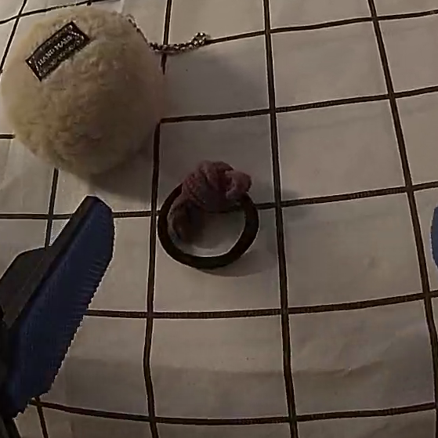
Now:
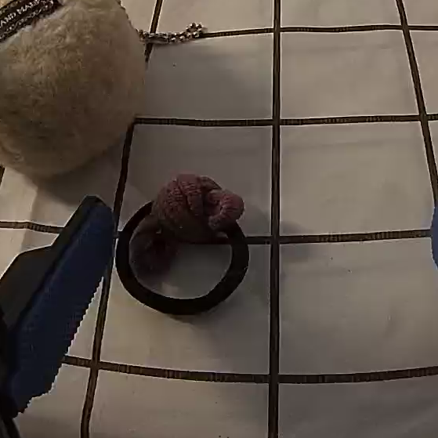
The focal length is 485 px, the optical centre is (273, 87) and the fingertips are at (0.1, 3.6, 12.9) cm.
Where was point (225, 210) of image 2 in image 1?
[236, 186]
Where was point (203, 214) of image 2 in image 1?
[221, 190]
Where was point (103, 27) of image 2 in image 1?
[127, 53]
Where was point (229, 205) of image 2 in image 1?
[239, 182]
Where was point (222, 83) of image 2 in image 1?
[227, 81]
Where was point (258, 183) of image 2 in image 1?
[262, 161]
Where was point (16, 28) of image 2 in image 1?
[57, 62]
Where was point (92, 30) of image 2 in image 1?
[118, 57]
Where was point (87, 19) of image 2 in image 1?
[113, 48]
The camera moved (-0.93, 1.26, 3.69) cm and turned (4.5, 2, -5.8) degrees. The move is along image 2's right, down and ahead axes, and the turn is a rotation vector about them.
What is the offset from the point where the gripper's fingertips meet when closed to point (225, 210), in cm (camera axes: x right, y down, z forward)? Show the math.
Match in image 1: (236, 186)
Lens distortion: too large to triangulate
Estimated depth ≈ 11.9 cm
Right of the camera = (x − centre x) × depth / focal length = (225 − 273) × 11.9 / 485 = -1.2 cm
Down from the camera = (y − centre y) × depth / focal length = (210 − 87) × 11.9 / 485 = 3.0 cm
From the fingertips = (right, down, depth) − fingertips = (-1.2, 3.0, 11.9) − (0.1, 3.6, 12.9) = (-1.3, -0.6, -1.0) cm
If I closed now, would that point be between the fingertips? yes
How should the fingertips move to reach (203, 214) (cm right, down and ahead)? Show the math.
Match in image 1: (221, 190)
Lens distortion: too large to triangulate
Estimated depth ≈ 12.1 cm
Right of the camera = (x − centre x) × depth / focal length = (203 − 273) × 12.1 / 485 = -1.7 cm
Down from the camera = (y − centre y) × depth / focal length = (214 − 87) × 12.1 / 485 = 3.2 cm
From the fingertips = (right, down, depth) − fingertips = (-1.7, 3.2, 12.1) − (0.1, 3.6, 12.9) = (-1.8, -0.4, -0.8) cm
If I closed now, would that point be between the fingertips? yes
